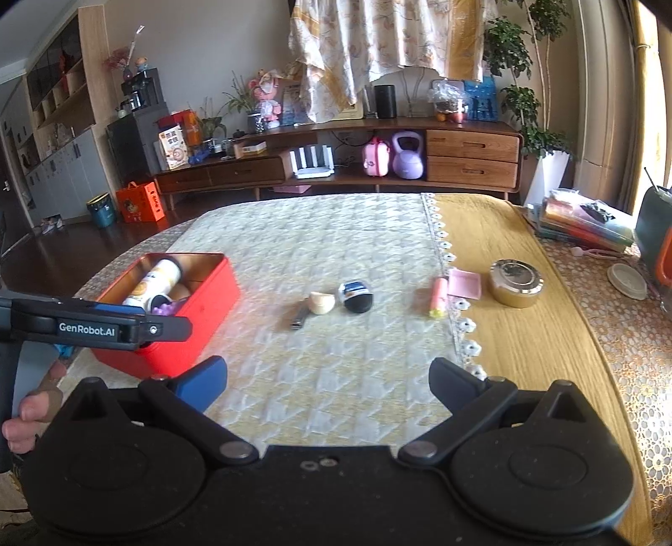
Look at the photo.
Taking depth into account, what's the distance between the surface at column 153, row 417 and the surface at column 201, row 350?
Roughly 297 mm

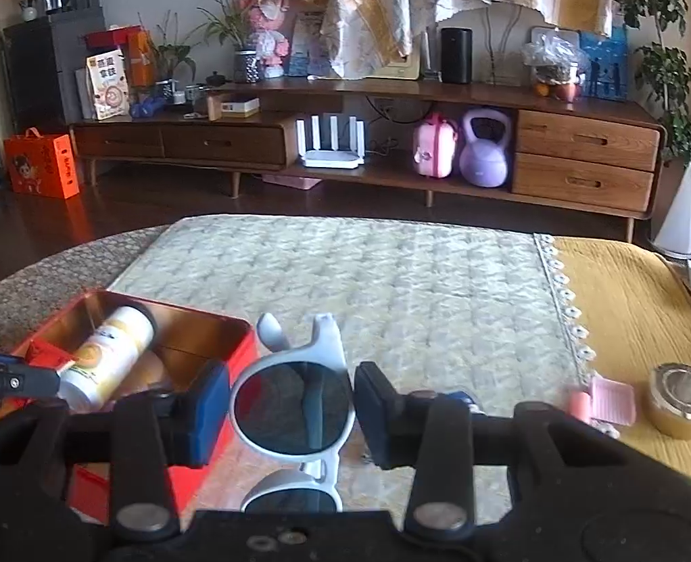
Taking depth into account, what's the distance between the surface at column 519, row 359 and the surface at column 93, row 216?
Roughly 1962 mm

